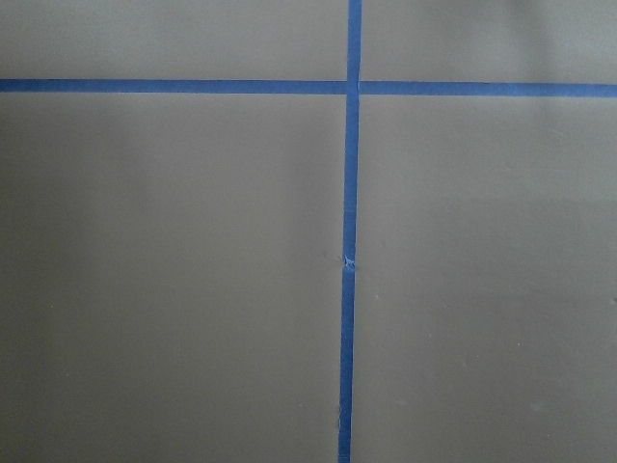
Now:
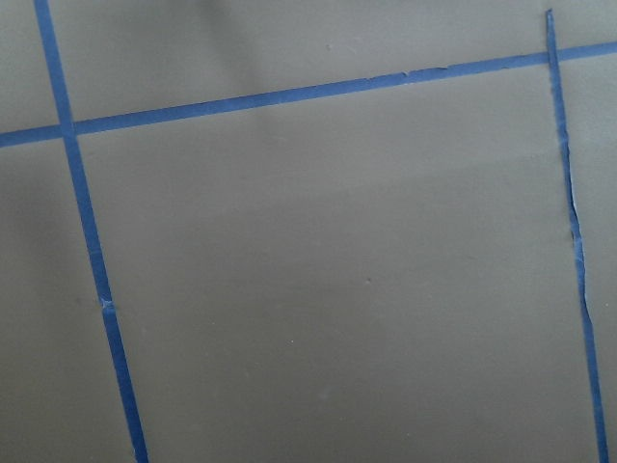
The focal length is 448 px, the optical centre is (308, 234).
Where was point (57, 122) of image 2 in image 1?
[345, 78]
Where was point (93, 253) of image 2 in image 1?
[347, 211]
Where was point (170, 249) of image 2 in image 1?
[420, 223]
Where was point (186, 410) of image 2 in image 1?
[397, 384]
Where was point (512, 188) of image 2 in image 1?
out of view
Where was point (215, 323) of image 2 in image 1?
[446, 306]
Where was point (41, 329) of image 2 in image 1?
[285, 272]
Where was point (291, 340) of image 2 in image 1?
[517, 343]
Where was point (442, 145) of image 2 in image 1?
out of view
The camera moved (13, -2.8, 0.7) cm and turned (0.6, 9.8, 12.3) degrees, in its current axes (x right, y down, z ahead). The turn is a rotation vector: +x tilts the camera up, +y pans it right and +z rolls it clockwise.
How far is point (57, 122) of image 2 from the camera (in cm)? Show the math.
Match in image 1: (345, 78)
Lens distortion: small
With the camera's turn undone = (345, 78) rotated by (-0.6, -9.8, -12.3) degrees = (235, 86)
Parallax in x = 235 - 57 = 178 px
Pixels from centre = 235 - 308 = -73 px
Depth = (focal length · move right - pixels from centre · move ahead) / parallax = (448 · 13 - (-73) · 0.7) / 178 = (5824 - (-51.1)) / 178 = 5875.1 / 178 = 33.0 cm
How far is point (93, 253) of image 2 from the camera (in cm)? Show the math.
Match in image 1: (347, 211)
Lens distortion: small
With the camera's turn undone = (347, 211) rotated by (-0.6, -9.8, -12.3) degrees = (265, 216)
Parallax in x = 265 - 93 = 172 px
Pixels from centre = 265 - 308 = -43 px
Depth = (focal length · move right - pixels from centre · move ahead) / parallax = (448 · 13 - (-43) · 0.7) / 172 = (5824 - (-30.1)) / 172 = 5854.1 / 172 = 34.0 cm
